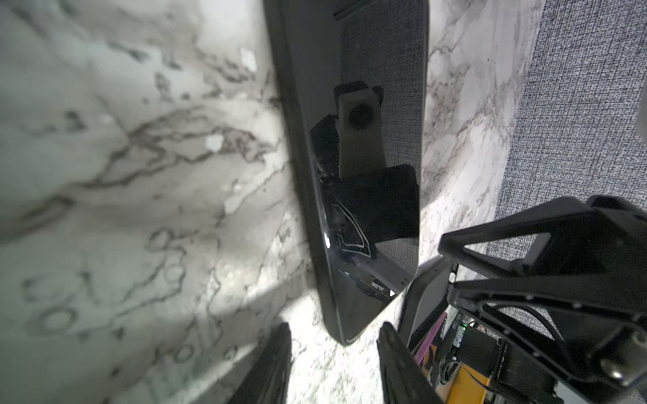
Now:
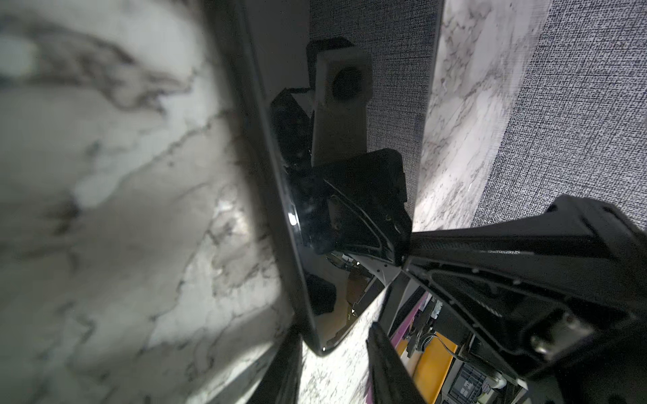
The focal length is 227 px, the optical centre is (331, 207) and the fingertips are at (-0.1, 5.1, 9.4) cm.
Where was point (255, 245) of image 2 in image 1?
[303, 245]
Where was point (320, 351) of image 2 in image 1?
[344, 341]
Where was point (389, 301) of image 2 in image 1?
[404, 318]
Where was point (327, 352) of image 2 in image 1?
[349, 343]
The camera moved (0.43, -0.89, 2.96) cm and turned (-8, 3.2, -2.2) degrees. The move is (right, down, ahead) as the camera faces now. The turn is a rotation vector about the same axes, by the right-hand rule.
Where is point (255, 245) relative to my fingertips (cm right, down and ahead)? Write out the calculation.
Match in image 1: (303, 245)
Lens distortion: small
Without the rotation = (303, 245) rotated by (8, -3.2, 2.2) degrees = (290, 212)
Parallax in x = 290 - 255 = 35 px
Pixels from centre = 290 - 331 = -41 px
Depth = (focal length · move right - pixels from centre · move ahead) / parallax = (227 · 0.43 - (-41) · 2.96) / 35 = (97.61 - (-121.36)) / 35 = 218.97 / 35 = 6.3 cm
Right of the camera = (x - centre x) · depth / focal length = (255 - 331) · 6.3 / 227 = -2.1 cm
Down from the camera = (y - centre y) · depth / focal length = (245 - 207) · 6.3 / 227 = 1.1 cm
From the fingertips = (right, down, depth) - fingertips = (-2.1, 1.1, 6.3) - (-0.1, 5.1, 9.4) = (-2.0, -4.0, -3.1) cm
Between the fingers? no
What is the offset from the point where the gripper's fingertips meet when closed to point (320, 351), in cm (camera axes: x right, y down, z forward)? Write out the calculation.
Match in image 1: (344, 341)
Lens distortion: small
Without the rotation = (344, 341) rotated by (8, -3.2, 2.2) degrees = (327, 301)
Parallax in y = 301 - 351 = -50 px
Pixels from centre = 301 - 207 = 94 px
Depth = (focal length · move down - pixels from centre · move ahead) / parallax = (227 · (-0.89) - 94 · 2.96) / (-50) = (-202.03 - 278.24) / (-50) = -480.27 / (-50) = 9.6 cm
Right of the camera ≈ -0.5 cm
Down from the camera ≈ 5.7 cm
From the fingertips = (right, down, depth) - fingertips = (-0.5, 5.7, 9.6) - (-0.1, 5.1, 9.4) = (-0.4, 0.6, 0.2) cm
Between the fingers? yes
